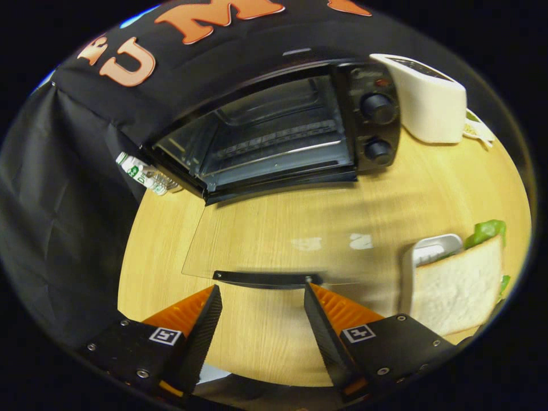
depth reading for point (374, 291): 17.9 centimeters
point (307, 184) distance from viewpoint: 29.3 centimeters
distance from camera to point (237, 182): 31.2 centimeters
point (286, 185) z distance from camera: 28.2 centimeters
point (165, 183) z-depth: 41.7 centimeters
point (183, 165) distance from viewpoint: 26.8 centimeters
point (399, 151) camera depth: 25.4 centimeters
